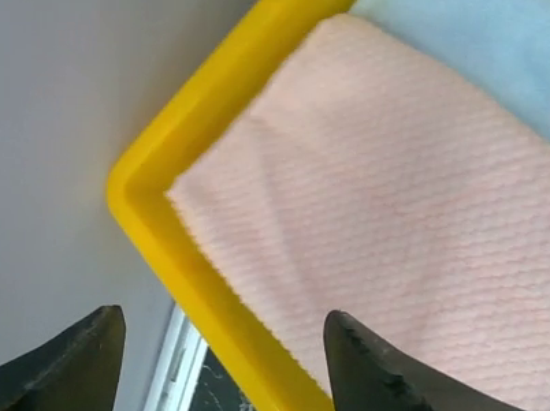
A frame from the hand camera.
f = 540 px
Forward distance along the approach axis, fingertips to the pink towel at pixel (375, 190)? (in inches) 3.7
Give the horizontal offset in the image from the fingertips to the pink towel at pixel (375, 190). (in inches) right 2.6
